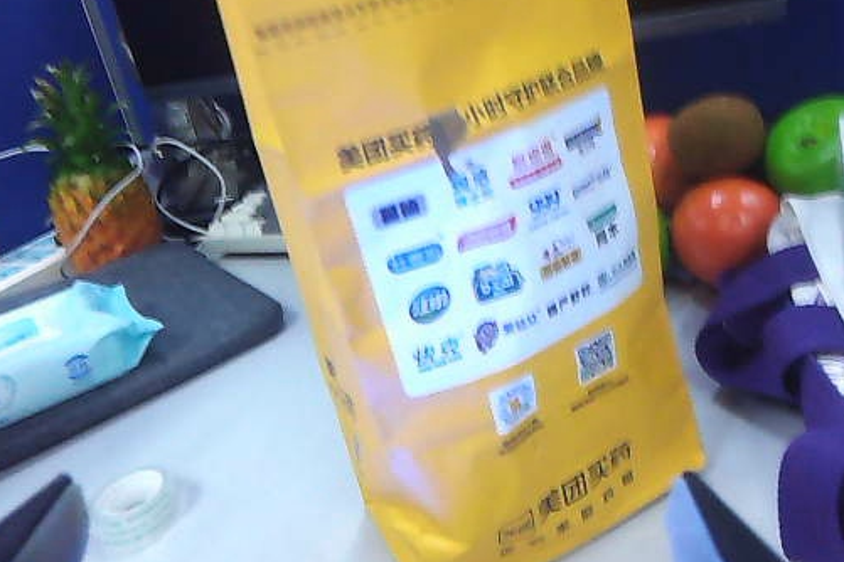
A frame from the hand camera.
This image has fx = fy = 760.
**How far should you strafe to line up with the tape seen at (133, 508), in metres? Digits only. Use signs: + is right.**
-0.172

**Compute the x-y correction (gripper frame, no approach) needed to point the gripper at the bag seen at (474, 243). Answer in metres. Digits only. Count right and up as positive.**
[0.014, -0.077]

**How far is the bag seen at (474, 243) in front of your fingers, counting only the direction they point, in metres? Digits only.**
0.159

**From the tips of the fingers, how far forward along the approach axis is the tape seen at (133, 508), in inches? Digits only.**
8.2

